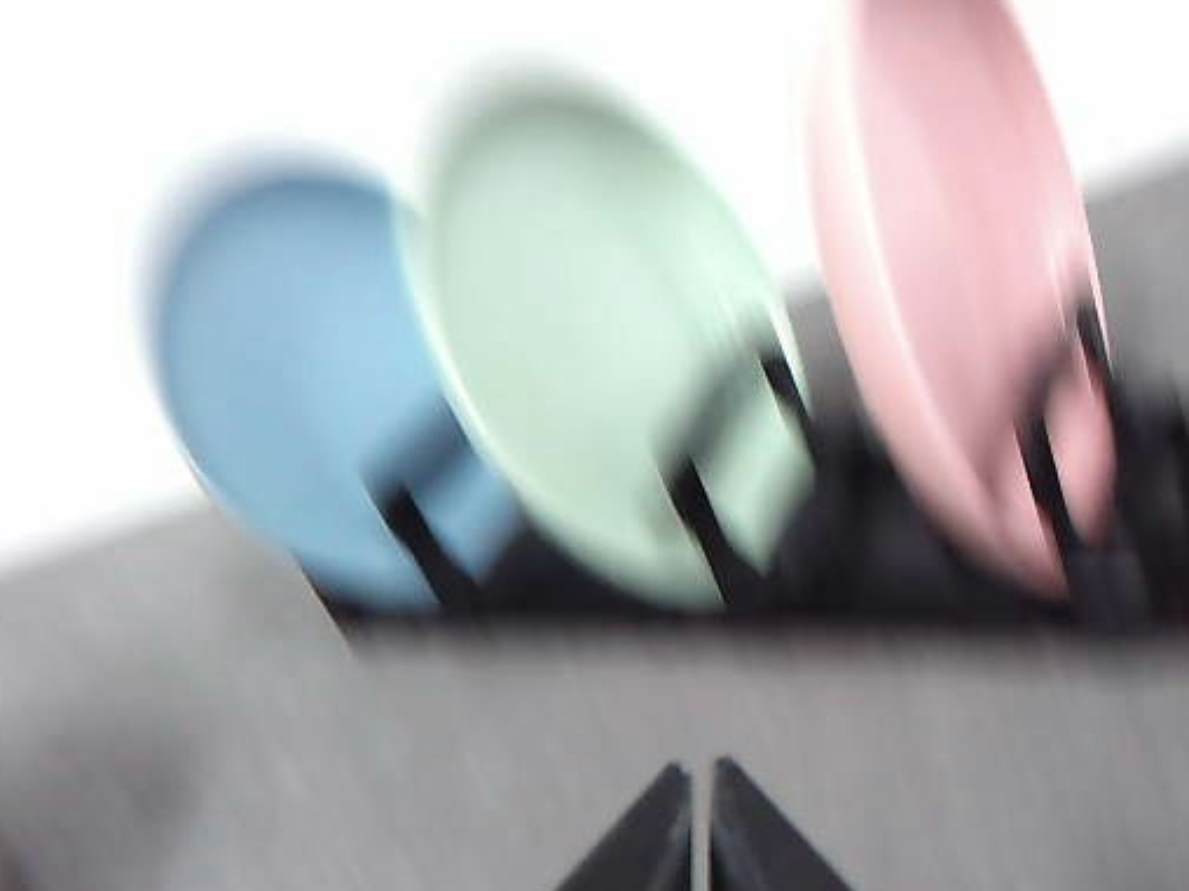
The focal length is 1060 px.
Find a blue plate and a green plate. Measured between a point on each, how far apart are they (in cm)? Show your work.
Blue plate: pixel (293, 358), depth ≈ 48.3 cm
Green plate: pixel (590, 284), depth ≈ 42.5 cm
Offset across the image ≈ 14.2 cm
Depth offset = 48.3 - 42.5 = 5.8 cm
Straight-line distance = √(offset across the image² + depth offset²) = √(14.2² + 5.8²) = 15.3 cm
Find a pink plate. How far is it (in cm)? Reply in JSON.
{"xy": [953, 242], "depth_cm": 36.8}
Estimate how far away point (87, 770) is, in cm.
50.7
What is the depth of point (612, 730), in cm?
39.1
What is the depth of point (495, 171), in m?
0.390
